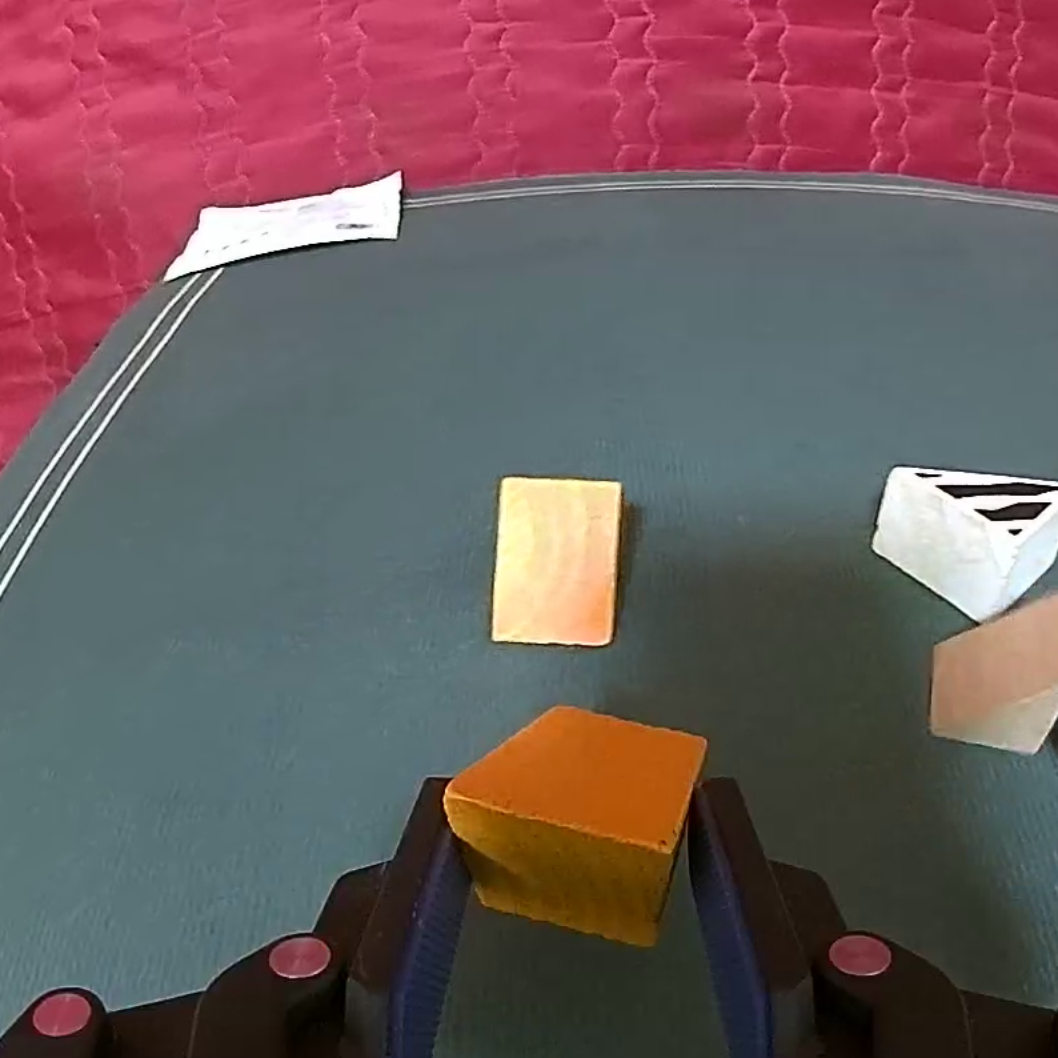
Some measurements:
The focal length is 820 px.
The side of the image the white paper slip must move toward to reach the orange wooden block at (556, 536) is the right.
depth from camera, the orange wooden block at (556, 536) vs the white paper slip: closer
The white paper slip is the target; the vertical direction the orange wooden block at (556, 536) needs to travel in the image is up.
